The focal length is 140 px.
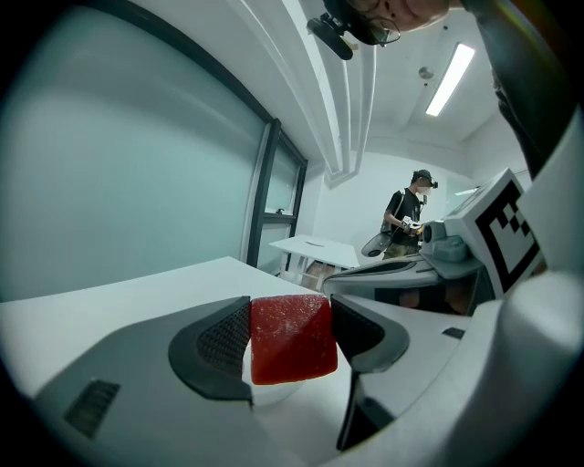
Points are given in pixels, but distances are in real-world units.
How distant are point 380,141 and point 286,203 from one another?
95.93 inches

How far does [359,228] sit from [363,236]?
17.3 cm

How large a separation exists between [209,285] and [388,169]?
3.143 metres

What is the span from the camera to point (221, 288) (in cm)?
32.3

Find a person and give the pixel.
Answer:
(409,214)

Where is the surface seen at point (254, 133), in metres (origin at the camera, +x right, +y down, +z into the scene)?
(-0.295, -0.777, 0.932)

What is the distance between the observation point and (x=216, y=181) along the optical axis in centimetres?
77.6

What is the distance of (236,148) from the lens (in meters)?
0.836

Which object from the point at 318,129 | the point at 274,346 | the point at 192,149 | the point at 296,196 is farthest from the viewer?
the point at 296,196

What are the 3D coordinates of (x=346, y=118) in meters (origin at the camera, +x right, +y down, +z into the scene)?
(0.516, -1.082, 1.038)

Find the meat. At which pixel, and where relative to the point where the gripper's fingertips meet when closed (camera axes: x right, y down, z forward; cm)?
[293,338], offset (-0.7, 1.6, -3.3)

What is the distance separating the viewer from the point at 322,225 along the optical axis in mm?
2775

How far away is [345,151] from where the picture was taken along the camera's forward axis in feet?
5.683

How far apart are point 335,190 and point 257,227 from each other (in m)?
2.072

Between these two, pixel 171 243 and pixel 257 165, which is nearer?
pixel 171 243

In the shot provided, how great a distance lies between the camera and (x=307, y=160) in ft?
5.986

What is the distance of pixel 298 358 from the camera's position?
0.230 feet

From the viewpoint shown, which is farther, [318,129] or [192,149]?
[318,129]

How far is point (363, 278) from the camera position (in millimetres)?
105
